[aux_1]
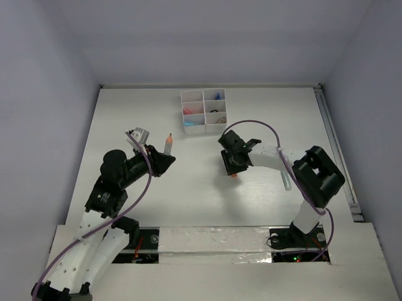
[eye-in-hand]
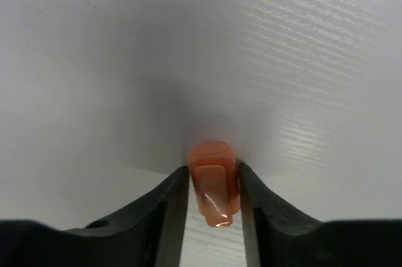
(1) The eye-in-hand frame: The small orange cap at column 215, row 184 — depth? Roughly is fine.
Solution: About 14 cm
